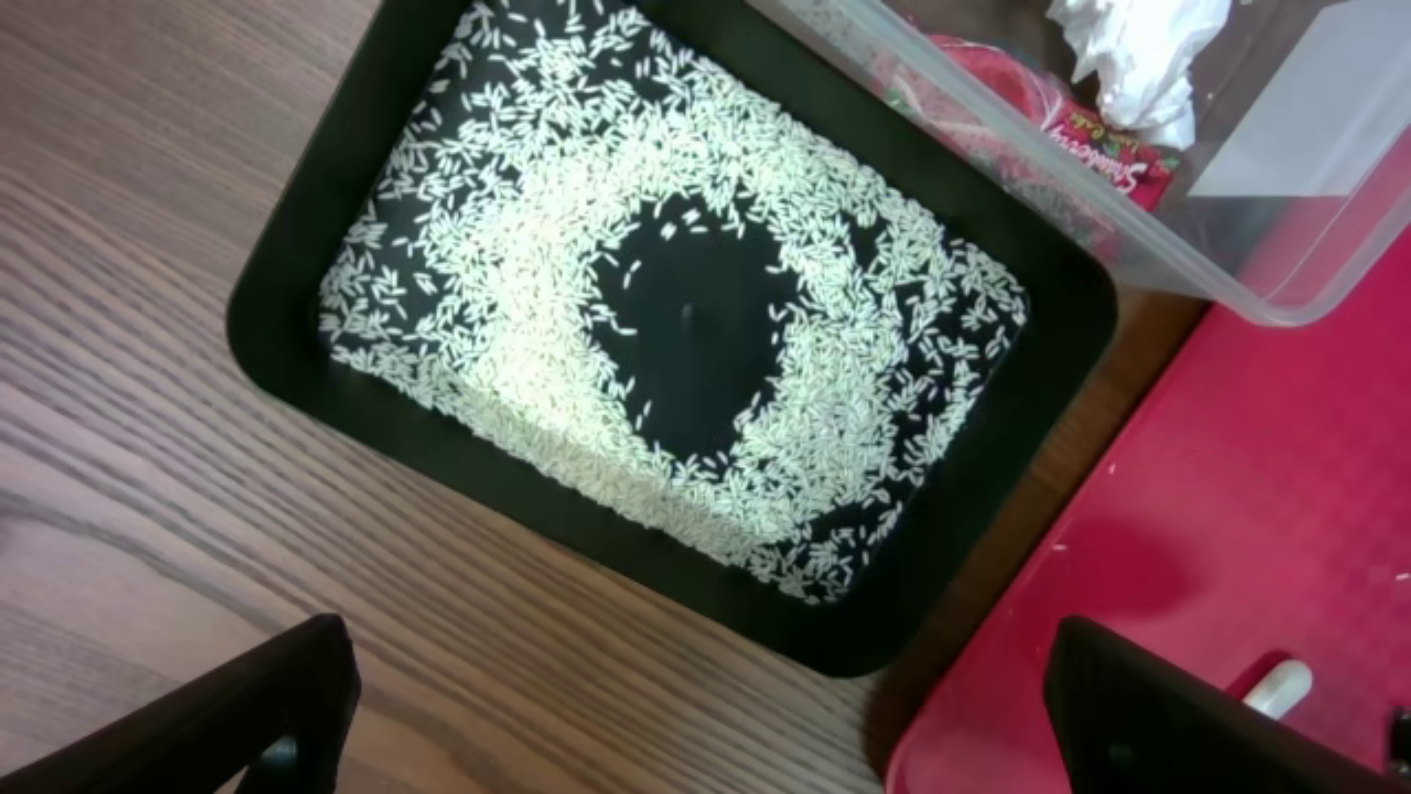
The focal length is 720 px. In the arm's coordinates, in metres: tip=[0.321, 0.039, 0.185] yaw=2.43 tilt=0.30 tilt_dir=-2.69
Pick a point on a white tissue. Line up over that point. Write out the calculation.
White tissue: at (1134, 40)
Going straight down, the gripper lands at: (645, 395)
Gap right in the image ≈ 0.169 m
Gap up in the image ≈ 0.130 m
Image right, in the arm's axes = (cos(yaw), sin(yaw)) = (cos(2.43), sin(2.43)) = (-0.757, 0.653)
Image up, in the arm's axes = (-sin(yaw), cos(yaw)) = (-0.653, -0.757)
Move = gap right × image right + gap up × image up = 0.169 × (-0.757, 0.653) + 0.130 × (-0.653, -0.757) = (-0.213, 0.012) m
New position = tip + move = (0.321, 0.039) + (-0.213, 0.012) = (0.108, 0.051) m
Distance to move = √((-0.213)² + 0.012²) = 0.213 m
Already lined up (within 0.02 m)? 0.213 ≥ 0.02, so no
